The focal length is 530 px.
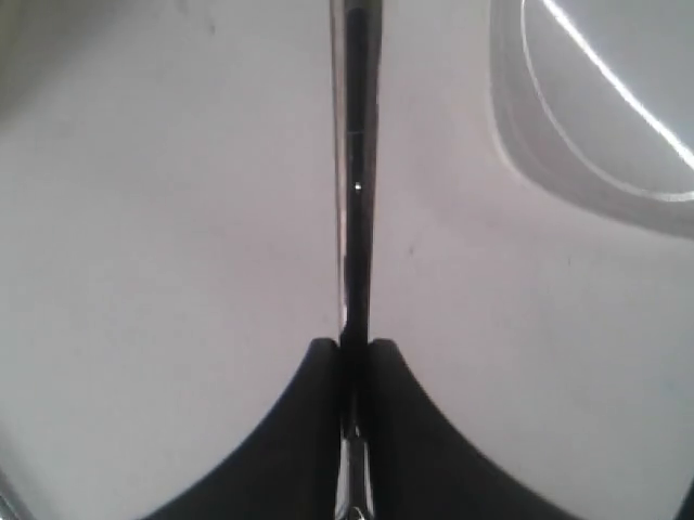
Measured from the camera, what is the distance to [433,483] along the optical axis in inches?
2.61

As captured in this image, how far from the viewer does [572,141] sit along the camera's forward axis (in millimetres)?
286

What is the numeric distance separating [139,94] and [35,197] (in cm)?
5.9

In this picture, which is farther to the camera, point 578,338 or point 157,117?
point 578,338

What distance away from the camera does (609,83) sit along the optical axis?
0.296 meters

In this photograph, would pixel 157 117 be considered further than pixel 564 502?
No

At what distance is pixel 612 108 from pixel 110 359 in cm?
28.0

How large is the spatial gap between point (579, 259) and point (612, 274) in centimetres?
2.5

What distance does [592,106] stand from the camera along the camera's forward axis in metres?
0.292

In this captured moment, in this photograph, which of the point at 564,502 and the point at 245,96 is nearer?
the point at 245,96

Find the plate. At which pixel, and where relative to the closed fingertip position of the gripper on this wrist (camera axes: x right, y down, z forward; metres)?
(607, 108), offset (0.141, -0.101, 0.175)

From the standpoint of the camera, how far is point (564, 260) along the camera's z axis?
27.7cm

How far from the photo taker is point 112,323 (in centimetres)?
21.8

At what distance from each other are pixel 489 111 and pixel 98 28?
0.185 metres

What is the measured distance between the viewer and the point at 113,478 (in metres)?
0.214

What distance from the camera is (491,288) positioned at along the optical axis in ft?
0.882

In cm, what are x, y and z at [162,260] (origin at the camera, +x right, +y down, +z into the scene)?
(-7.7, 1.0, 22.5)

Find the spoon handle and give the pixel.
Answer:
(357, 163)

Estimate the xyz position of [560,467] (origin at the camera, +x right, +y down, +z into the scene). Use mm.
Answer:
(108, 117, 271)
